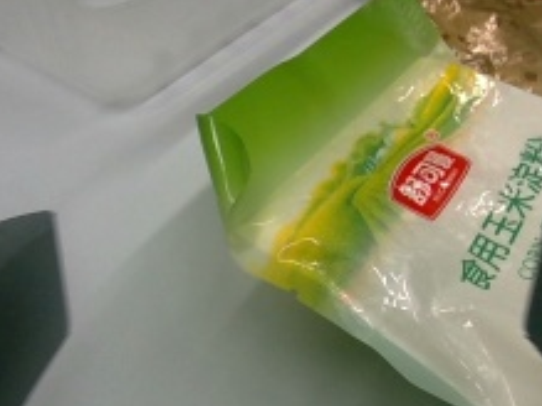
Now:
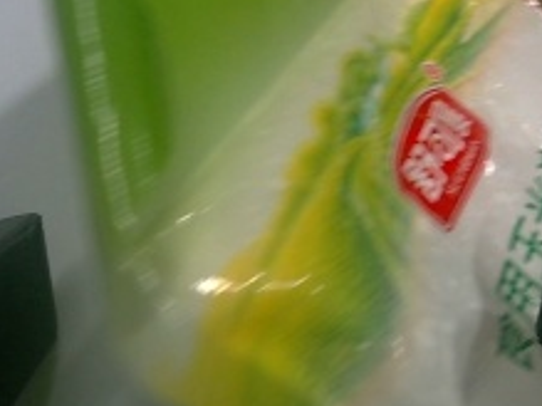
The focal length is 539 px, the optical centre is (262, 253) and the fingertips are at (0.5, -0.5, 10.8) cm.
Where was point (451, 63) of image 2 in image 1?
[445, 128]
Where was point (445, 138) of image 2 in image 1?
[432, 170]
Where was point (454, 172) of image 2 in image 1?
[438, 188]
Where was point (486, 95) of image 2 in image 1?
[471, 142]
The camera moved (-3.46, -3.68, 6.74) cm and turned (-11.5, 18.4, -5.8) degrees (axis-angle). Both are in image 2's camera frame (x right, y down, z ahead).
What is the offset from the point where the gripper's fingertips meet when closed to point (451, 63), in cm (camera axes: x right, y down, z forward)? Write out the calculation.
Match in image 1: (445, 128)
Lens distortion: small
With the camera's turn undone = (445, 128) rotated by (11.5, -18.4, 5.8) degrees = (288, 29)
Parallax in x = 288 − 451 = -163 px
Pixels from centre = 288 − 262 = 26 px
Depth = (focal length × move right − pixels from centre × move ahead) / parallax = (539 × (-3.46) − 26 × 6.74) / (-163) = (-1864.94 − 175.24) / (-163) = -2040.18 / (-163) = 12.5 cm
Right of the camera = (x − centre x) × depth / focal length = (451 − 262) × 12.5 / 539 = 4.4 cm
Down from the camera = (y − centre y) × depth / focal length = (63 − 253) × 12.5 / 539 = -4.4 cm
Offset = (right, down, depth) − fingertips = (4.4, -4.4, 12.5) − (0.5, -0.5, 10.8) = (3.9, -3.9, 1.7) cm
Is that point where the fingertips would close? no
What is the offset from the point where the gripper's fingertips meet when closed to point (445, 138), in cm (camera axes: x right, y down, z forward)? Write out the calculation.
Match in image 1: (432, 170)
Lens distortion: small
With the camera's turn undone = (432, 170) rotated by (11.5, -18.4, 5.8) degrees = (270, 70)
Parallax in x = 270 − 445 = -175 px
Pixels from centre = 270 − 262 = 8 px
Depth = (focal length × move right − pixels from centre × move ahead) / parallax = (539 × (-3.46) − 8 × 6.74) / (-175) = (-1864.94 − 53.92) / (-175) = -1918.86 / (-175) = 11.0 cm
Right of the camera = (x − centre x) × depth / focal length = (445 − 262) × 11.0 / 539 = 3.7 cm
Down from the camera = (y − centre y) × depth / focal length = (138 − 253) × 11.0 / 539 = -2.3 cm
Offset = (right, down, depth) − fingertips = (3.7, -2.3, 11.0) − (0.5, -0.5, 10.8) = (3.2, -1.8, 0.2) cm
Is that point where the fingertips would close? maybe
